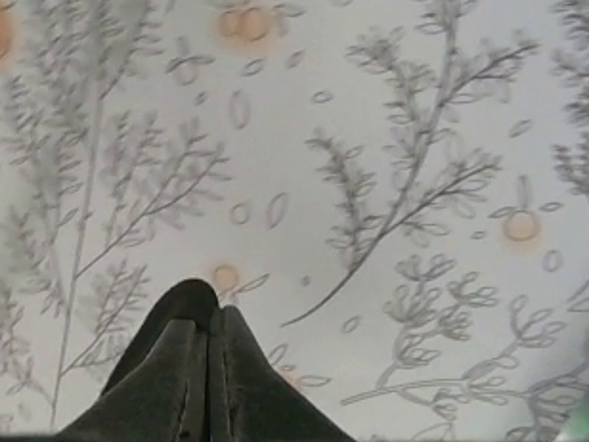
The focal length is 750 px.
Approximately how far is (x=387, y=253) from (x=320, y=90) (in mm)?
52

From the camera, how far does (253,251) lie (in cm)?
23.4

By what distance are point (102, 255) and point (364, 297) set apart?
0.279ft

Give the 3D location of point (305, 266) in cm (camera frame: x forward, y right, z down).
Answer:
(23.3, 0.3, 1.4)

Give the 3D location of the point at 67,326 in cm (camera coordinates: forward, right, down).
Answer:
(25.3, -7.8, 3.6)

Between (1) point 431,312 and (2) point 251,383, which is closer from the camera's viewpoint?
(2) point 251,383

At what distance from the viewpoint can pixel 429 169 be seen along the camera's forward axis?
0.713ft

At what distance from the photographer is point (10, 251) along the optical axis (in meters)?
0.246

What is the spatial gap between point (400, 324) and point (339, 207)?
0.042 m

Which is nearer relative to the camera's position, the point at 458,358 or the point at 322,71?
the point at 322,71

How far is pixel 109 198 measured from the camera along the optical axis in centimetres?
23.4

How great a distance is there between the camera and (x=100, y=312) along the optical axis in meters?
0.249

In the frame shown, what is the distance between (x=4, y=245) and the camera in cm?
24.6

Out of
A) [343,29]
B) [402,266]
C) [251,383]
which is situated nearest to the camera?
[251,383]

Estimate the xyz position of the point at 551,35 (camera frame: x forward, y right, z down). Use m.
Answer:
(0.201, 0.066, -0.048)

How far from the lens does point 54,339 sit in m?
0.256

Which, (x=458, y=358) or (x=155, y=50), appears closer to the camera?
(x=155, y=50)

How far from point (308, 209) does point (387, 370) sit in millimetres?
58

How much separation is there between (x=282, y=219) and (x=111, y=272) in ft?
0.199

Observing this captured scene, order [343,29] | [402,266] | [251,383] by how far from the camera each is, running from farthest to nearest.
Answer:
[402,266] → [343,29] → [251,383]

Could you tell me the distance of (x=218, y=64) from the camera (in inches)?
8.45

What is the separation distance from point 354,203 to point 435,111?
35mm

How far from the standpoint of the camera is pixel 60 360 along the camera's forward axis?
0.259m
